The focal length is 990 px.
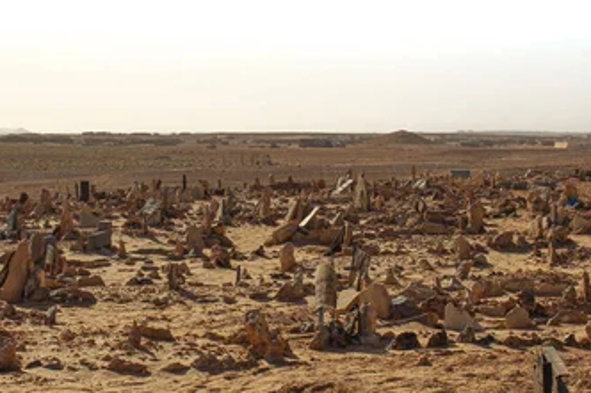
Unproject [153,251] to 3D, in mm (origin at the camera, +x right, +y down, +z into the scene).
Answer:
(-2571, 1002, 17955)

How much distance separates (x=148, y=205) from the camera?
74.3 ft

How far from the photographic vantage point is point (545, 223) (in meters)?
19.6

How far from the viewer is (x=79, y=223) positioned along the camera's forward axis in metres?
21.6

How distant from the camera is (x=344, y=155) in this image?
6247cm

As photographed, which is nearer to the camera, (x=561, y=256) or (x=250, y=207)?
(x=561, y=256)

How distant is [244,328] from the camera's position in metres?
10.4

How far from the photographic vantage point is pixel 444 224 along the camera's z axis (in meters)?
21.1

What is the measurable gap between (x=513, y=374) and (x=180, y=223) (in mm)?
14247

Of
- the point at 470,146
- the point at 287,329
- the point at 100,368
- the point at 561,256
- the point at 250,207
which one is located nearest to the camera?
the point at 100,368

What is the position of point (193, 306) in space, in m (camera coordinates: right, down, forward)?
(-1.33, 1.43, 12.81)

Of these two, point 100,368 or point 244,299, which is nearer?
point 100,368

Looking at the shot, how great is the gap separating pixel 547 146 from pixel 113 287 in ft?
226

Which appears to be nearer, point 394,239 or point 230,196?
point 394,239

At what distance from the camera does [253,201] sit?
92.4 feet

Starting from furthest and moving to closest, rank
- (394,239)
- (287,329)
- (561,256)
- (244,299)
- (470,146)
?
1. (470,146)
2. (394,239)
3. (561,256)
4. (244,299)
5. (287,329)

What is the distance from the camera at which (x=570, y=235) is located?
64.4 feet

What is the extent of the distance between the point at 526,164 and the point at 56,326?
42.5m

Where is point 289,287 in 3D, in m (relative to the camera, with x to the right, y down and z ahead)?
(-0.08, 1.22, 13.32)

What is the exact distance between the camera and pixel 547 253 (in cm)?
1708

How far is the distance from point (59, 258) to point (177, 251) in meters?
2.79

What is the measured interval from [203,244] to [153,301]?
201 inches

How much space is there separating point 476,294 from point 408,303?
1.17m
